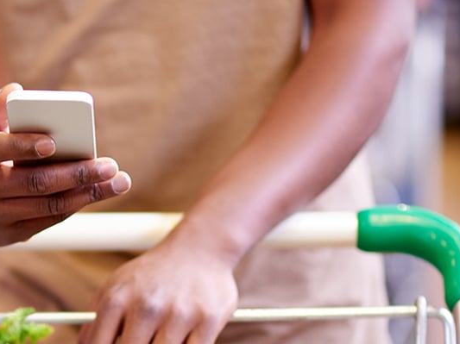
the white smartphone at x=55, y=121 camera depth ... 112 cm
pixel x=96, y=184 camera depth ... 118 cm
pixel x=401, y=19 camera depth ... 146 cm
pixel x=62, y=190 camera depth ... 119 cm
pixel x=394, y=41 camera depth ... 145 cm
measured distance pixel x=96, y=184 to the white smartphone at x=55, y=121 ... 7 cm
